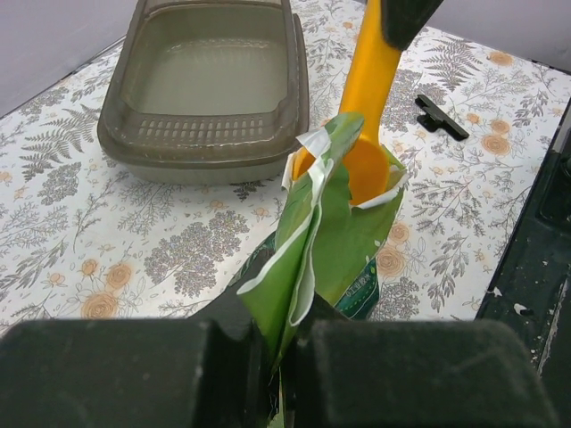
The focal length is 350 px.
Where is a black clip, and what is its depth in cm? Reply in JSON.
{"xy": [434, 119], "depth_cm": 50.7}
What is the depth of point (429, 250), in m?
0.413
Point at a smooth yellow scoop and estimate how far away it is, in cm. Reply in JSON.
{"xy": [376, 60], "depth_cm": 17.4}
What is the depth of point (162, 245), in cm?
42.0
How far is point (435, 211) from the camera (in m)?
0.441
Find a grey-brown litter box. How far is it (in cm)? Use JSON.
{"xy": [207, 102], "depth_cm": 54.5}
